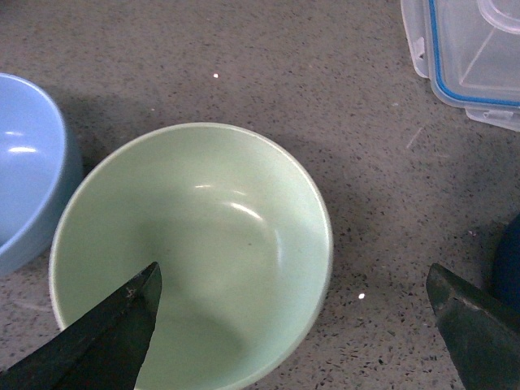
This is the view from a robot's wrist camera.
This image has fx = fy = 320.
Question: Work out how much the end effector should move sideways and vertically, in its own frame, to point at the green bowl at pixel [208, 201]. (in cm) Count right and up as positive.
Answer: [-4.2, -3.5]

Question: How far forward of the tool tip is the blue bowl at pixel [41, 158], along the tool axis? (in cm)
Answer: 13.7

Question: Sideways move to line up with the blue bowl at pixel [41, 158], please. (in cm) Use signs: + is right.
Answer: -16.6

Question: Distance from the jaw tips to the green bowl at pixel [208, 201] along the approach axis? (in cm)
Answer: 10.3

